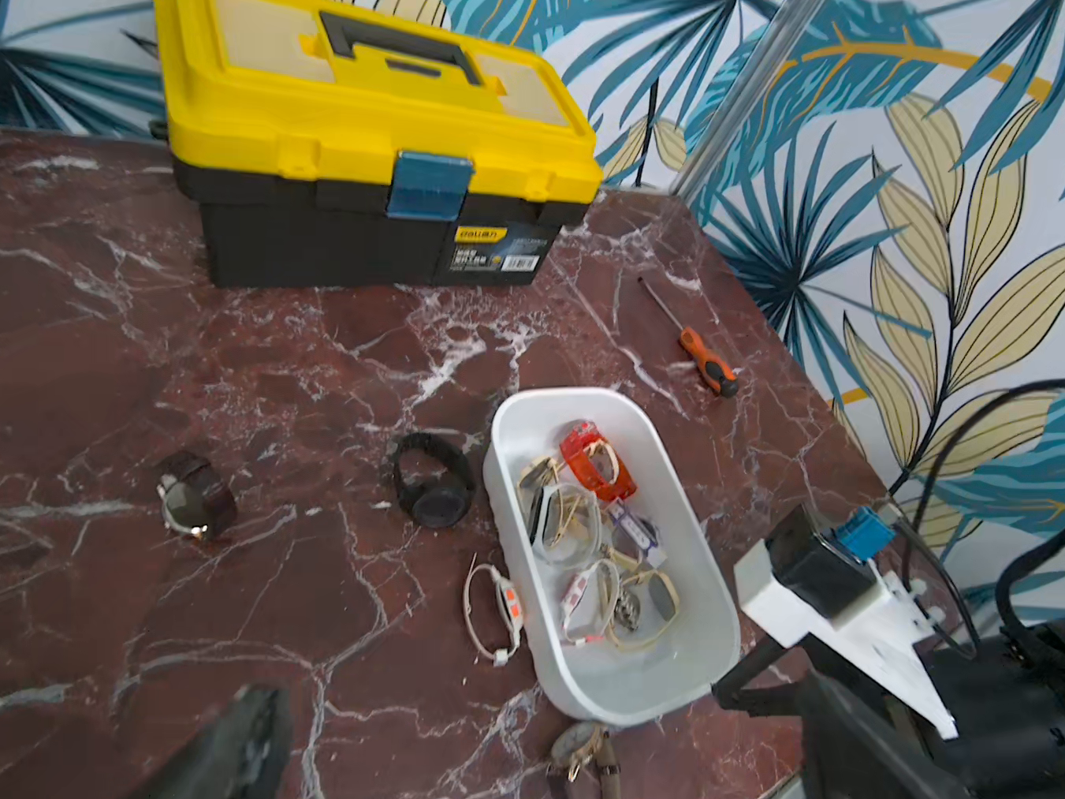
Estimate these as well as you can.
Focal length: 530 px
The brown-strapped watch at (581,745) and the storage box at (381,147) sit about 43.5 cm from each other.
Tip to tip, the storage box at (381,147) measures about 34.0 cm.
